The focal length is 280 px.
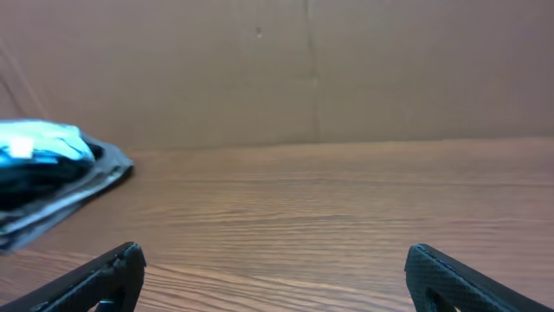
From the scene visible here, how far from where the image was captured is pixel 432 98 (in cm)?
55.1

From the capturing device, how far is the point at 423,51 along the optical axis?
0.521m

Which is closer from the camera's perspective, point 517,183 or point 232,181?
point 517,183

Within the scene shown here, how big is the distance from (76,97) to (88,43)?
0.555ft

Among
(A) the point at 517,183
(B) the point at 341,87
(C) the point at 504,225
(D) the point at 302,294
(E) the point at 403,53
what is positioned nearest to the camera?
(D) the point at 302,294

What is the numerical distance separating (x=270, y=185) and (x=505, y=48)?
1.569 ft

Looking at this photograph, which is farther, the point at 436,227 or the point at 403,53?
the point at 403,53

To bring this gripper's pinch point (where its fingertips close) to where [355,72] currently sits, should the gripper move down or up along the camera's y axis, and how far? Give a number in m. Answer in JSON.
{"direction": "up", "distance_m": 0.202}

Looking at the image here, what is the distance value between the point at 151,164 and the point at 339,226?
50.1 cm

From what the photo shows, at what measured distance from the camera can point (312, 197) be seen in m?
0.454

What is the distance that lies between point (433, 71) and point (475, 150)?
16.5 centimetres

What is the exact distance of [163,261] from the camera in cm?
37.3

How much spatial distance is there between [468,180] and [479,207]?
0.226ft

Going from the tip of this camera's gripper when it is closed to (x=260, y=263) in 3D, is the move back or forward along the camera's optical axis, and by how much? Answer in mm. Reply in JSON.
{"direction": "forward", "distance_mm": 248}

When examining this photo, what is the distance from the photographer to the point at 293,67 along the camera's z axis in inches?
23.33

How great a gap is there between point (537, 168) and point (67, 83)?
1.048 metres

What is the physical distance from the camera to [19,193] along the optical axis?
0.465 meters

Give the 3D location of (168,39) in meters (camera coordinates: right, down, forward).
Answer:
(-0.241, -0.261, 0.633)

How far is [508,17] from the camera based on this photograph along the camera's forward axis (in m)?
0.470

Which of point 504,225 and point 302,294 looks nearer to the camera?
point 302,294

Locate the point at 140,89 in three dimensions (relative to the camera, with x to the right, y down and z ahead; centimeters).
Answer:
(-33.9, -16.5, 70.9)

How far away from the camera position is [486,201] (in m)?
0.378

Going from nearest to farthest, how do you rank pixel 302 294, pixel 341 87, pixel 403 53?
pixel 302 294 → pixel 403 53 → pixel 341 87

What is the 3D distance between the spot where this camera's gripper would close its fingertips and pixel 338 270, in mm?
251

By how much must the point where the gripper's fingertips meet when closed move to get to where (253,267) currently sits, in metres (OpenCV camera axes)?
(-0.026, 0.101, 0.244)

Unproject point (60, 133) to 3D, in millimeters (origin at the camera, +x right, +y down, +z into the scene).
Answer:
(-437, -45, 567)

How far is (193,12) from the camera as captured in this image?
59.3cm
